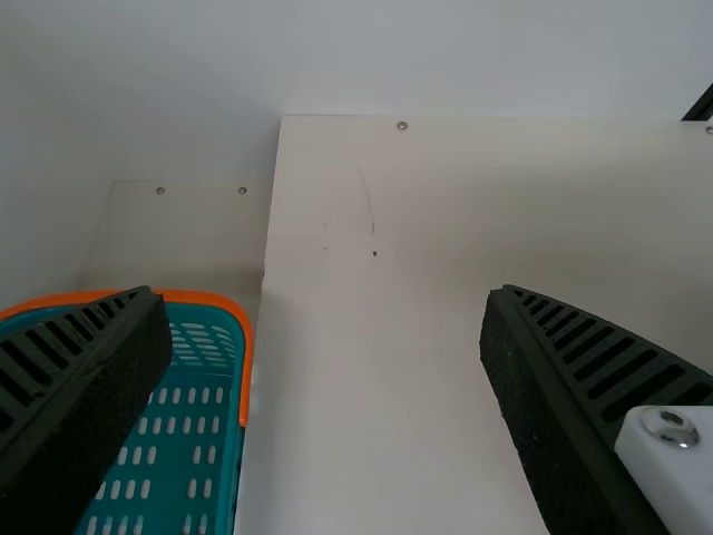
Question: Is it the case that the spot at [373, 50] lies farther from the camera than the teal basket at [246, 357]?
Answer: Yes.

